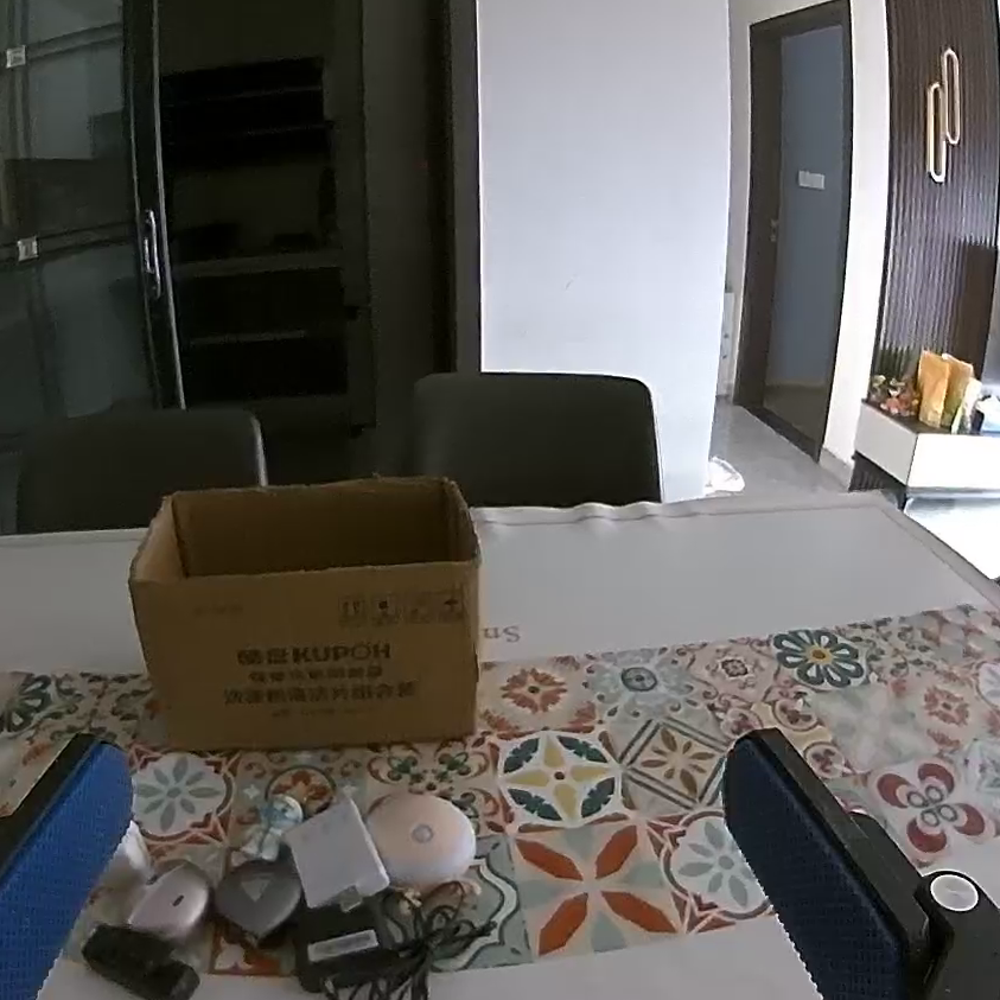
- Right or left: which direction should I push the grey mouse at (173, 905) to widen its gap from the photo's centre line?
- Left
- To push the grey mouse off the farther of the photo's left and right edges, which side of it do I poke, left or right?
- Left
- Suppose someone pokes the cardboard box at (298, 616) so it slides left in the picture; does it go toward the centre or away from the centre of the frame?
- Away from the centre
